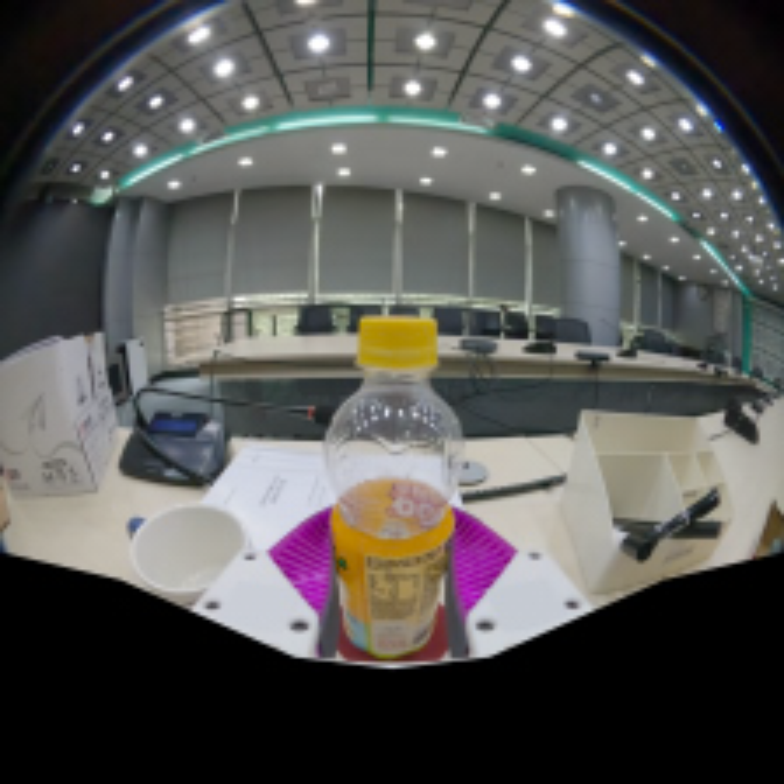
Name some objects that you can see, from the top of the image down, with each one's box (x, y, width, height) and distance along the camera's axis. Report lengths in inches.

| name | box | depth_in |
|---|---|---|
| black office chair | [294, 304, 42, 32] | 168.5 |
| black office chair | [434, 308, 28, 28] | 182.8 |
| black office chair | [504, 312, 24, 28] | 215.9 |
| black office chair | [469, 312, 31, 28] | 205.0 |
| black office chair | [536, 315, 20, 25] | 223.5 |
| black office chair | [553, 318, 39, 28] | 115.9 |
| white paper sheet | [203, 444, 133, 106] | 12.7 |
| white bowl | [130, 504, 118, 102] | 6.5 |

